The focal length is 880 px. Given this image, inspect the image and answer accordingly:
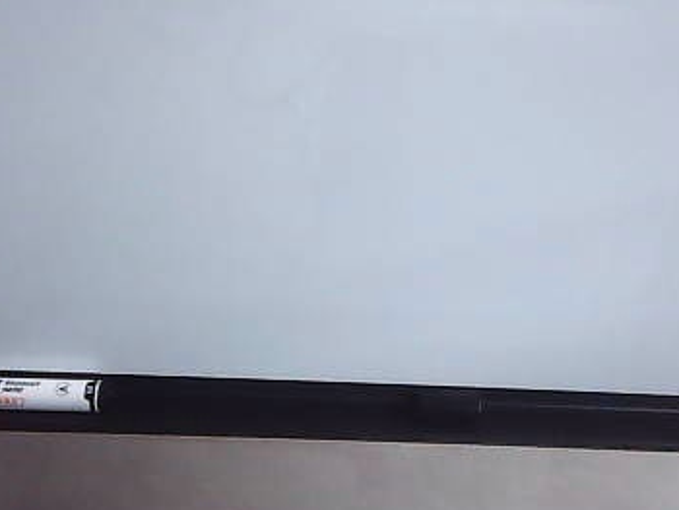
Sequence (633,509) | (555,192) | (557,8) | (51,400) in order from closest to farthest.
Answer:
(557,8) → (555,192) → (51,400) → (633,509)

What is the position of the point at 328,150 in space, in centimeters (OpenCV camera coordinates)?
(-0.5, -4.6, 38.5)

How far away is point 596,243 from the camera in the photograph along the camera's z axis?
409 mm

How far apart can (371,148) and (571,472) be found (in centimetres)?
112.8

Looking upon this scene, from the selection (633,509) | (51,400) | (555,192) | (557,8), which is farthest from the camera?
(633,509)

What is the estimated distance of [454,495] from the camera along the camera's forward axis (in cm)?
133.3

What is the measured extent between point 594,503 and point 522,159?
1.074m

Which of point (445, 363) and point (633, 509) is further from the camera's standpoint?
point (633, 509)

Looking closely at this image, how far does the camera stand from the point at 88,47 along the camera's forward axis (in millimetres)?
361

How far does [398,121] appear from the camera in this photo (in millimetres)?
377

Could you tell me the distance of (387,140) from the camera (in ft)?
1.253

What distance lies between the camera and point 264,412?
43.8 centimetres

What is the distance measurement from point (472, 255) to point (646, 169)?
0.285ft

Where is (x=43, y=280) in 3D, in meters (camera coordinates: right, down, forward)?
(-0.139, 0.012, 0.420)

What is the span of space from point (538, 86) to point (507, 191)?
5.0 cm

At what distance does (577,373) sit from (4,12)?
31.4cm

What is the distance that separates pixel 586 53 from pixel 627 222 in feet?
0.282

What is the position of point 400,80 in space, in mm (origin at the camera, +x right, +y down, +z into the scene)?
(26, -73, 367)

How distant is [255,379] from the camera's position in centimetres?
45.2

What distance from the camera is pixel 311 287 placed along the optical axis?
423mm

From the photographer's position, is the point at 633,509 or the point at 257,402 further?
the point at 633,509

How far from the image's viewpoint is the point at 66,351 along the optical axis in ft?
1.454

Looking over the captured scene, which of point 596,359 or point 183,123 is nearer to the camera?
point 183,123
